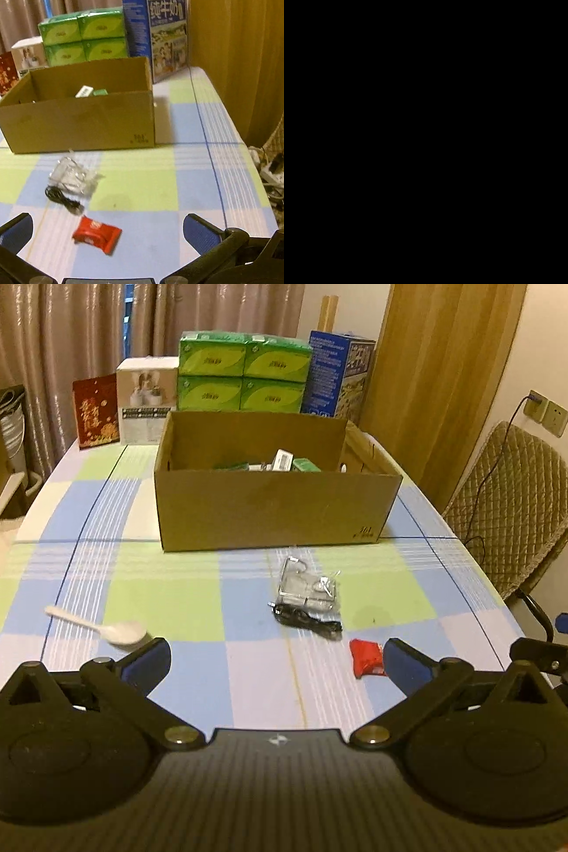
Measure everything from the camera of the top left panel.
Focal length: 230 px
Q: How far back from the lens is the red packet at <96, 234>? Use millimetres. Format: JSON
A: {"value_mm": 296}
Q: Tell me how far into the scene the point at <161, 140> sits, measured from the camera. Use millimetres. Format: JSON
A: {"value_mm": 497}
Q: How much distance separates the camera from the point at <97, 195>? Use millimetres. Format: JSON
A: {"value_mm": 382}
